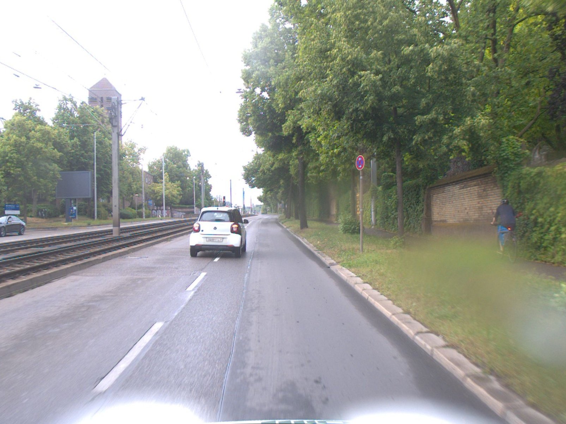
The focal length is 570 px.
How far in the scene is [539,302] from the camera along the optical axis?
7.54 metres

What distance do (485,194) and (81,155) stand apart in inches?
2370

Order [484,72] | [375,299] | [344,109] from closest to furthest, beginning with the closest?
1. [375,299]
2. [484,72]
3. [344,109]

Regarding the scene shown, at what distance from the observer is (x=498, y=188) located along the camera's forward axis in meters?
18.7

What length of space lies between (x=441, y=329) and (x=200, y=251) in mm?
11094

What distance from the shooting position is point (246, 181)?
67.1 m

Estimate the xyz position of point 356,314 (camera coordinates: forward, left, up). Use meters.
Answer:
(8.53, -1.09, -1.46)

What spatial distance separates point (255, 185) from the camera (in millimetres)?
67256

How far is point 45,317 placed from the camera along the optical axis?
8.22m

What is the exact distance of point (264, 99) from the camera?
33.2 m

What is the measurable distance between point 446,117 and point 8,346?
1341cm

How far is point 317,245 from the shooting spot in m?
22.1

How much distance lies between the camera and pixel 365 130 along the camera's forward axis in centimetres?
1721

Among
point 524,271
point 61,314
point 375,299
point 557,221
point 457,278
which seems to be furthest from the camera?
point 557,221

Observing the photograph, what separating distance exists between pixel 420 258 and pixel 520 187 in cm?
482

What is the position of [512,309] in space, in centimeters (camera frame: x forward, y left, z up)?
(739, -295, -120)

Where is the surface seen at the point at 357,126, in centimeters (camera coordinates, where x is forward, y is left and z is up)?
(1769, -230, 252)

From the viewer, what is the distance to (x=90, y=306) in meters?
9.12

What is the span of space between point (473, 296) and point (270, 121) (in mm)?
26194

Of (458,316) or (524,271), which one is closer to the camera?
(458,316)

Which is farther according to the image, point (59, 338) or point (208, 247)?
point (208, 247)

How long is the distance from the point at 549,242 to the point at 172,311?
10.2 meters

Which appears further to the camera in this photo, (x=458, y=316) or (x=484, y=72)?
(x=484, y=72)
